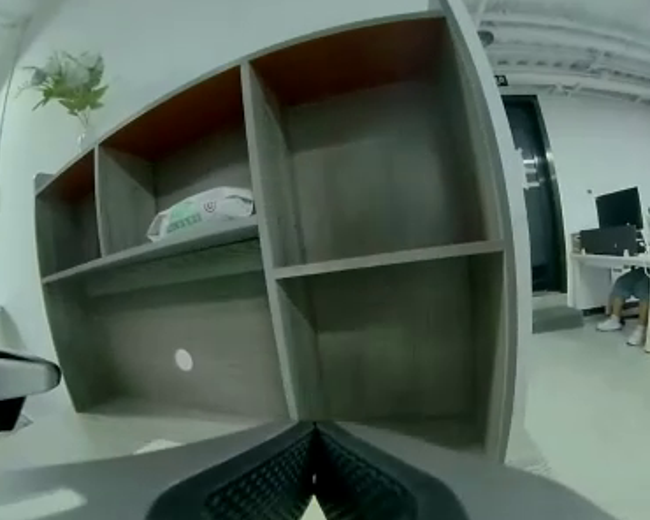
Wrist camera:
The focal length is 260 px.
distance camera the spot at (280,67)
[cm] Digits only. 32.2
Depth estimate for the spot at (257,146), please. [cm] Digits only. 29.8
Which is further off, the spot at (118,243) or the spot at (513,461)? spot at (118,243)
